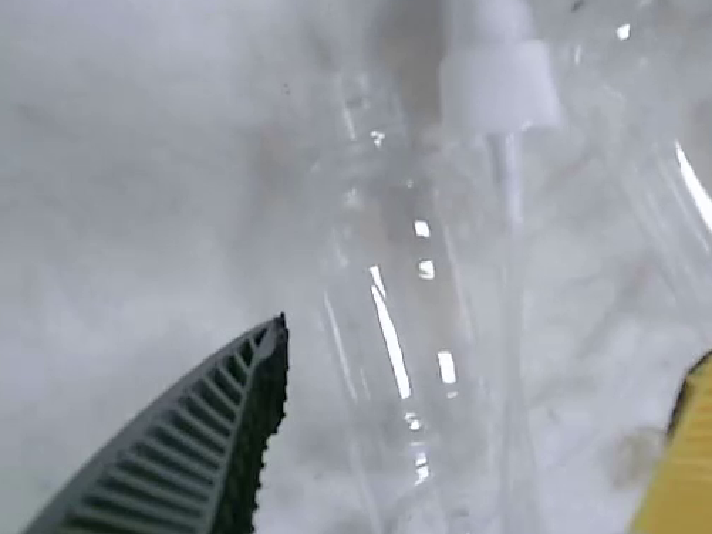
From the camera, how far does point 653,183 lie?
146 millimetres

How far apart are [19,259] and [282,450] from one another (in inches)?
3.04

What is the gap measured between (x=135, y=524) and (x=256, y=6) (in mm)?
99

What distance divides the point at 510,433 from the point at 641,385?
3.4 centimetres

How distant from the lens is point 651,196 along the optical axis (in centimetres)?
14.7

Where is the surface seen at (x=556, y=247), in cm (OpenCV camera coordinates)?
(4.6, -0.4, 14.9)

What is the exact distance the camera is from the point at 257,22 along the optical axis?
0.428 feet

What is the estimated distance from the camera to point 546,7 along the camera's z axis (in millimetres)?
131

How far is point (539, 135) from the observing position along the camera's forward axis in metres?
0.14

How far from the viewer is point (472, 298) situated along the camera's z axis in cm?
15.3

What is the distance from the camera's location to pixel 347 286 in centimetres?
15.0

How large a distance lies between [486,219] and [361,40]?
0.05 metres

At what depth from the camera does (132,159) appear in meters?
0.14

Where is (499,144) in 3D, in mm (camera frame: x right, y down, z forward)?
(32, -27, 141)

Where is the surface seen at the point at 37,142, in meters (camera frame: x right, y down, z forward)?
(-0.068, -0.027, 0.135)

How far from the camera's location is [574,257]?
0.492 feet

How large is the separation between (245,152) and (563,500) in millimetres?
121

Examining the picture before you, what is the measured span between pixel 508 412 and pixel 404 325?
36mm
